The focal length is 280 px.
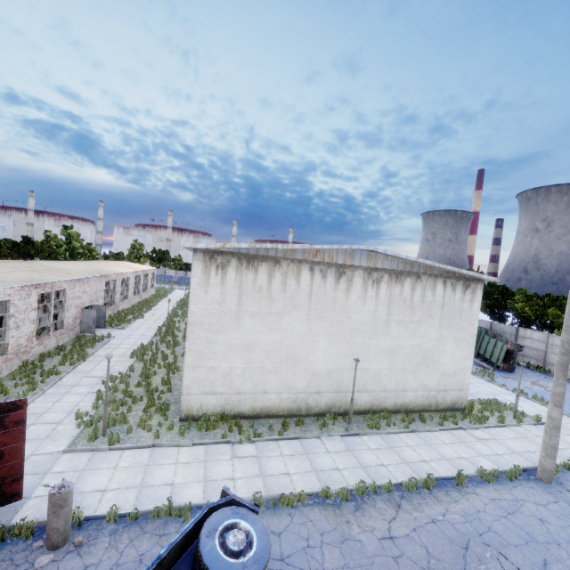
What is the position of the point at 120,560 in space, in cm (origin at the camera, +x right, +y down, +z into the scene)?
(-401, 672, 695)

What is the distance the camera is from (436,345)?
53.6 ft

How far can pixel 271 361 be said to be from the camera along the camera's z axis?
1394 centimetres

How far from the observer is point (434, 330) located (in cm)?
1620

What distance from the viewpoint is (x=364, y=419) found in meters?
14.7

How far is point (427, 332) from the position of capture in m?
16.1

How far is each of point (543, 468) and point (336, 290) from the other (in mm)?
10952

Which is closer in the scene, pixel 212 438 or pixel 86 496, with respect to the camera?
pixel 86 496

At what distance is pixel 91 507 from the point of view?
8312 mm

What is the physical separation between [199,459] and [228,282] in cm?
711

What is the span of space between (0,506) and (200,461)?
550 centimetres

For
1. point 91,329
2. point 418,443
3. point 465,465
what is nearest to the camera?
point 465,465

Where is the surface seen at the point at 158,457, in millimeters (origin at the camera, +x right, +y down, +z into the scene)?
(-4712, 6444, 10656)

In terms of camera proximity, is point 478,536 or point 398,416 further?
point 398,416

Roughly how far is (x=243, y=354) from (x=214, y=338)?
1599 millimetres

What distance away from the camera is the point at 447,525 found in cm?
893

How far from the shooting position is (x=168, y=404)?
14070 mm

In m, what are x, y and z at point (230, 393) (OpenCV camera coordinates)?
(-2.61, 5.15, 13.55)

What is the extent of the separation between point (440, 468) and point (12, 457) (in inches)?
577

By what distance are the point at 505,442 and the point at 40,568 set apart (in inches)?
721

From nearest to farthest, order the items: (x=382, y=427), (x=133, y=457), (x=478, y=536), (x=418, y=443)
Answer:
(x=478, y=536) → (x=133, y=457) → (x=418, y=443) → (x=382, y=427)

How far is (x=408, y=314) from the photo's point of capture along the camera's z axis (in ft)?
51.5

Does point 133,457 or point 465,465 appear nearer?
point 133,457
